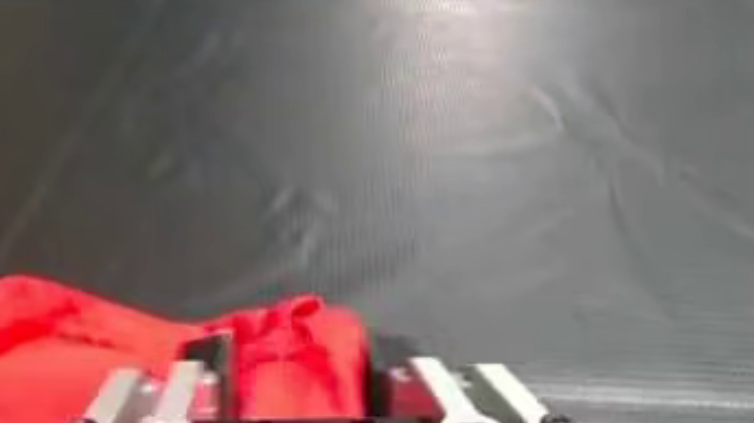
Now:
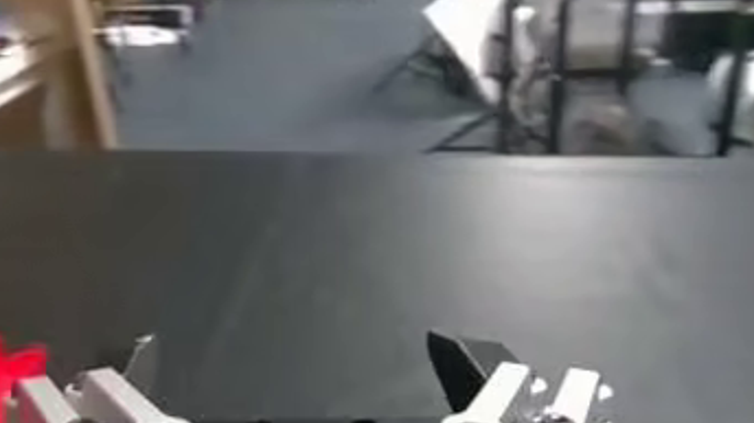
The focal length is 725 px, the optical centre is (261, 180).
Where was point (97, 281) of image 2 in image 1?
out of view
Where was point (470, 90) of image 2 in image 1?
out of view
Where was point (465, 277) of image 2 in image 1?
[350, 129]
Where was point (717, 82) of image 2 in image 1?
out of view
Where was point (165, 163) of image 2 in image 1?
out of view
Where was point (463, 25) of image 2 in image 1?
out of view
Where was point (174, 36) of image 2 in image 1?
out of view
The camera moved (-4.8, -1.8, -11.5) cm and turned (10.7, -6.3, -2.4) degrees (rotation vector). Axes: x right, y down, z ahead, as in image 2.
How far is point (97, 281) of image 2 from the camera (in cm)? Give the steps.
In image 1: out of view, so can't triangulate
Depth ≈ 49.2 cm
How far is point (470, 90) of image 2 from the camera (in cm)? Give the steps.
In image 1: out of view, so can't triangulate
Depth ≈ 335.1 cm
